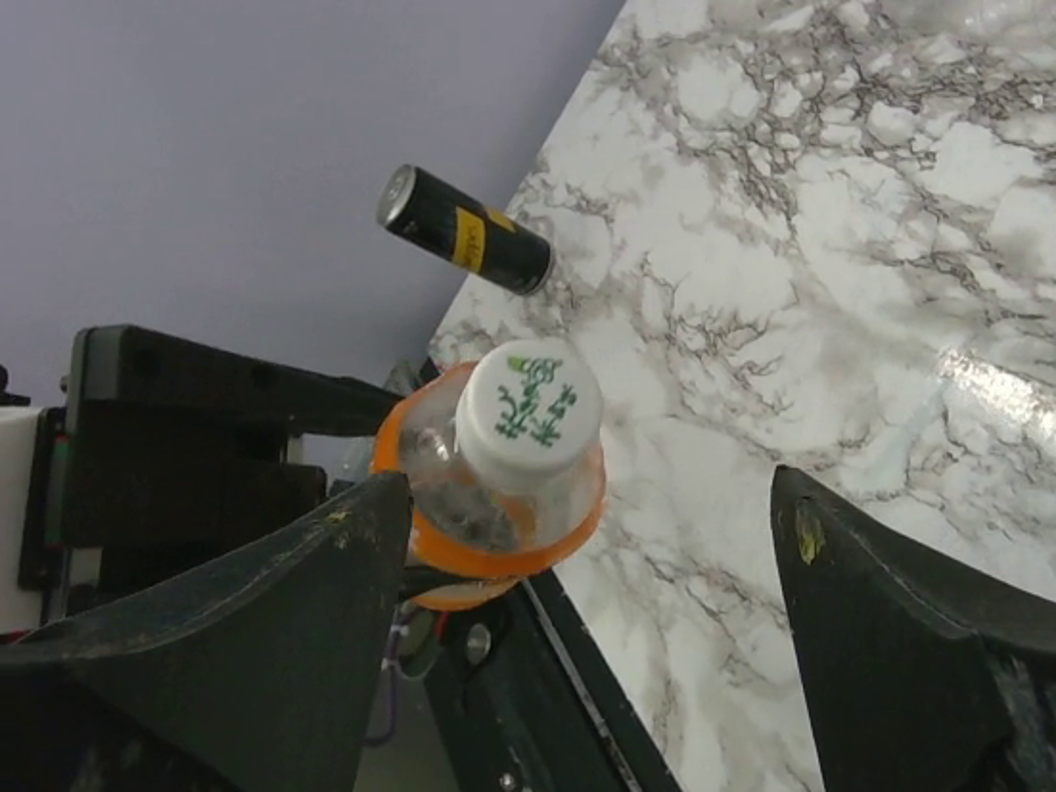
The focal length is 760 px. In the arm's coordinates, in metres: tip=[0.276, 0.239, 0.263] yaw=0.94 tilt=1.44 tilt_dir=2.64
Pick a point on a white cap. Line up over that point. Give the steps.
White cap: at (529, 405)
Spot straight below the gripper: (1037, 646)
Error right in the picture ≈ -0.015 m
Error up in the picture ≈ 0.022 m
Picture right, in the arm's axes = (cos(yaw), sin(yaw)) = (cos(0.94), sin(0.94)) = (0.590, 0.808)
Picture up, in the arm's axes = (-sin(yaw), cos(yaw)) = (-0.808, 0.590)
Move = error right × picture right + error up × picture up = -0.015 × (0.590, 0.808) + 0.022 × (-0.808, 0.590) = (-0.027, 0.001) m
Target = tip + move = (0.276, 0.239) + (-0.027, 0.001) = (0.249, 0.240) m
Length of the move = √((-0.027)² + 0.001²) = 0.027 m
Lined up to begin with (within 0.02 m)? 0.027 ≥ 0.02, so no
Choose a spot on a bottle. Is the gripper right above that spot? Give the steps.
Bottle: at (495, 443)
Spot straight below the gripper: (1037, 646)
Error right in the picture ≈ -0.019 m
Error up in the picture ≈ 0.013 m
Picture right, in the arm's axes = (cos(yaw), sin(yaw)) = (cos(0.94), sin(0.94)) = (0.590, 0.808)
Picture up, in the arm's axes = (-sin(yaw), cos(yaw)) = (-0.808, 0.590)
Move = error right × picture right + error up × picture up = -0.019 × (0.590, 0.808) + 0.013 × (-0.808, 0.590) = (-0.022, -0.008) m
Target = tip + move = (0.276, 0.239) + (-0.022, -0.008) = (0.254, 0.231) m
Length of the move = √((-0.022)² + (-0.008)²) = 0.023 m
Lined up (within 0.02 m)? 0.023 ≥ 0.02, so no
